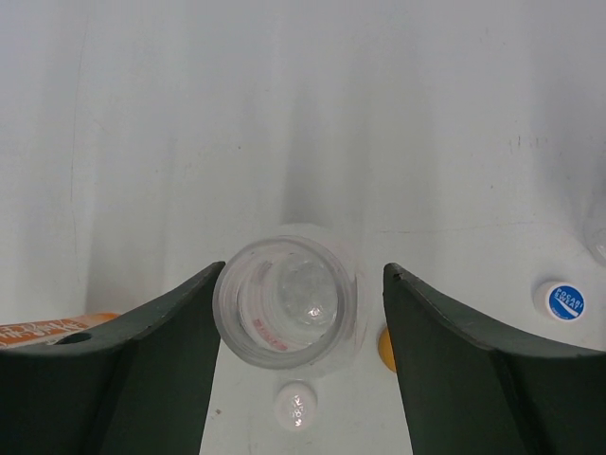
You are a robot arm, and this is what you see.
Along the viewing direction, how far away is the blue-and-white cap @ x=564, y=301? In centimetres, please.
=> 27.0 centimetres
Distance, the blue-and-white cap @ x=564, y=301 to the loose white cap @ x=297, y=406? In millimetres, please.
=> 214 millimetres
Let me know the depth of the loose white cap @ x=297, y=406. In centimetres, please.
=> 28.4 centimetres
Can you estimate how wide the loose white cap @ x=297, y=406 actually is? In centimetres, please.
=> 3.2 centimetres
